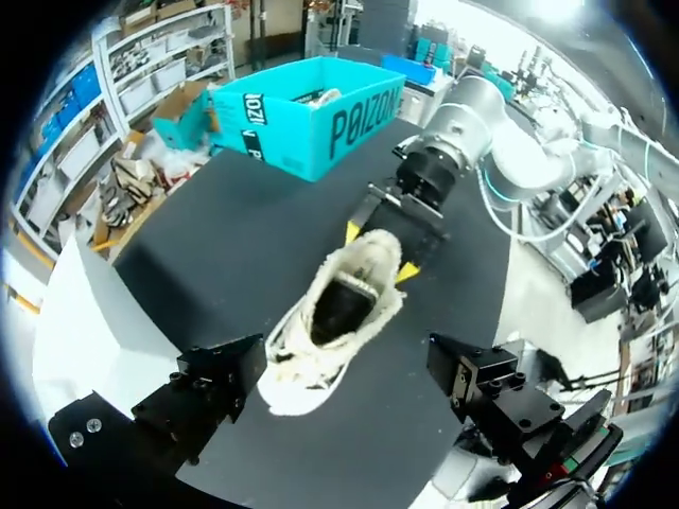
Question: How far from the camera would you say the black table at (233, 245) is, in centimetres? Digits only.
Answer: 32.2

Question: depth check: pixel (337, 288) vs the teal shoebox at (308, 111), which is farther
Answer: teal shoebox at (308, 111)

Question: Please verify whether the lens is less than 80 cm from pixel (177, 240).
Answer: Yes

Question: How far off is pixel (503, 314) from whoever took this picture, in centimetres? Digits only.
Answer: 113.3

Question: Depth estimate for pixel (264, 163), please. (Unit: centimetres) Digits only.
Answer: 41.2

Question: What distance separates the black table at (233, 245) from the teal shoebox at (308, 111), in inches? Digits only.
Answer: 9.1

